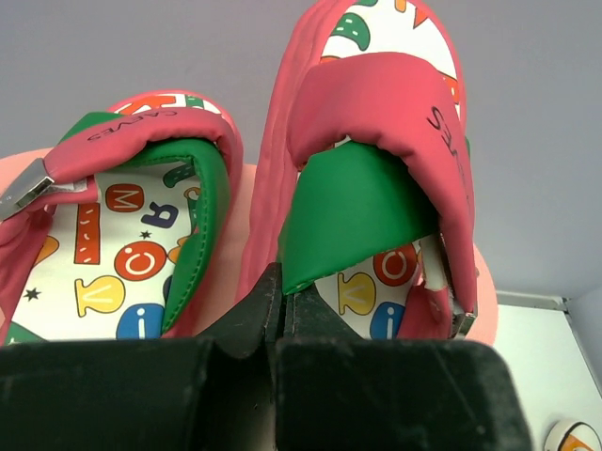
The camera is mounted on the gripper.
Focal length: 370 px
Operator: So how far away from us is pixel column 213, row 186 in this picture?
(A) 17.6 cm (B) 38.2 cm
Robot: (A) 17.6 cm
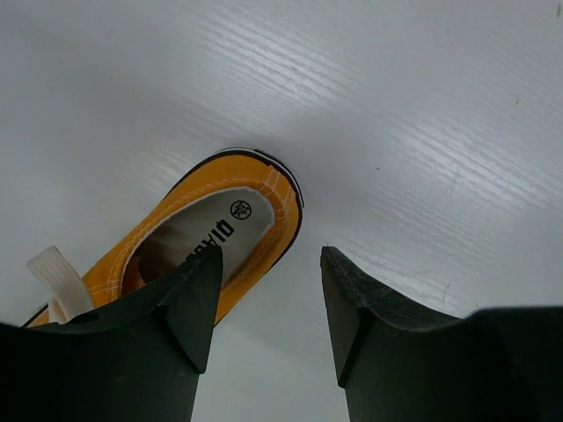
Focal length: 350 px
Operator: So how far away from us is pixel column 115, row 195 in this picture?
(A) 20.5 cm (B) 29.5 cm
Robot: (A) 20.5 cm
